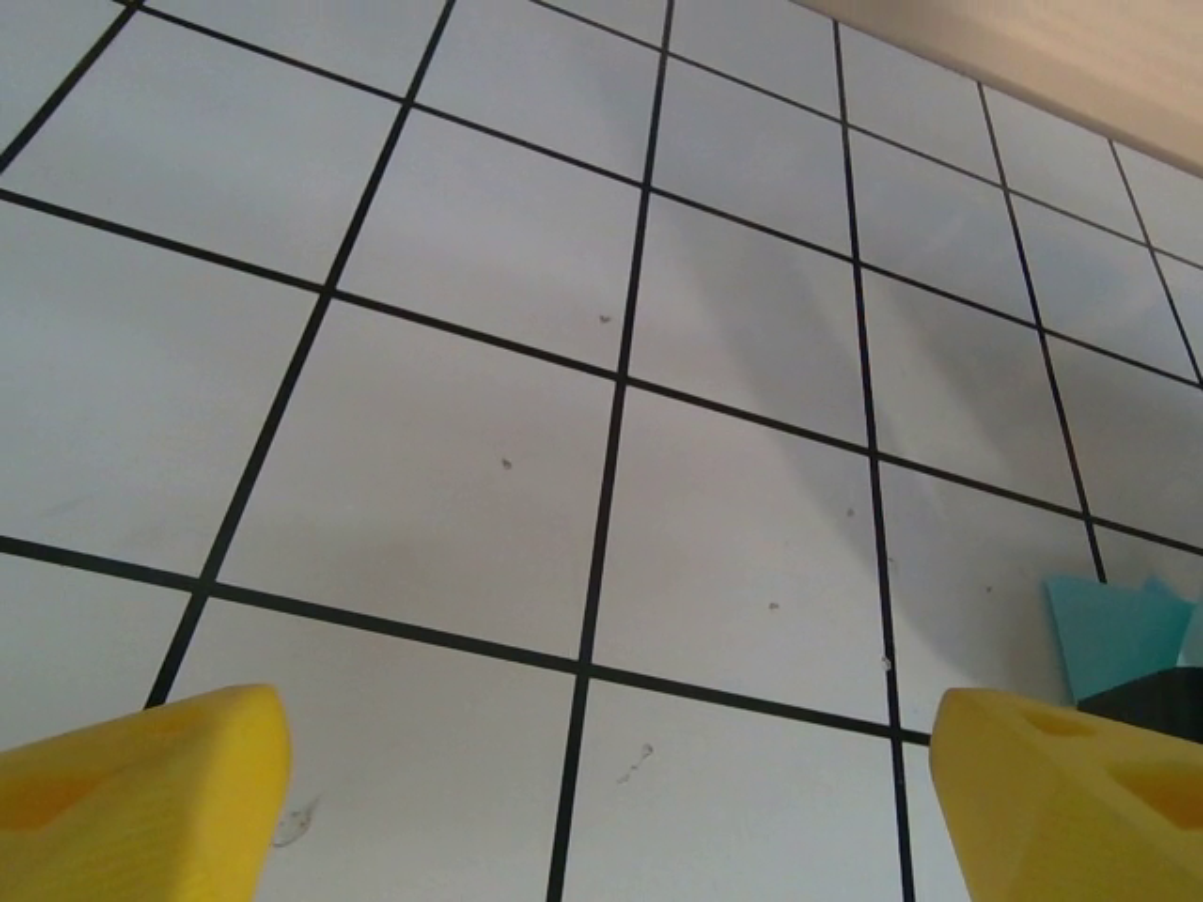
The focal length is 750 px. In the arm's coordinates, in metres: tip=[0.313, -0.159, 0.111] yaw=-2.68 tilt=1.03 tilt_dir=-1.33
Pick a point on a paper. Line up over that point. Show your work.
Paper: pixel (1109, 630)
Where the gripper would land: (460, 804)
Offset right in the picture ≈ 0.228 m
Offset up in the picture ≈ 0.063 m
Picture right, in the arm's axes = (cos(yaw), sin(yaw)) = (cos(-2.68), sin(-2.68)) = (-0.895, -0.445)
Picture up, in the arm's axes = (-sin(yaw), cos(yaw)) = (0.445, -0.895)
Move = offset right × picture right + offset up × picture up = 0.228 × (-0.895, -0.445) + 0.063 × (0.445, -0.895) = (-0.176, -0.158) m
Goal = tip + move = (0.313, -0.159) + (-0.176, -0.158) = (0.137, -0.317) m
Length of the move = √((-0.176)² + (-0.158)²) = 0.237 m
Lined up to begin with (within 0.02 m)? 0.237 ≥ 0.02, so no
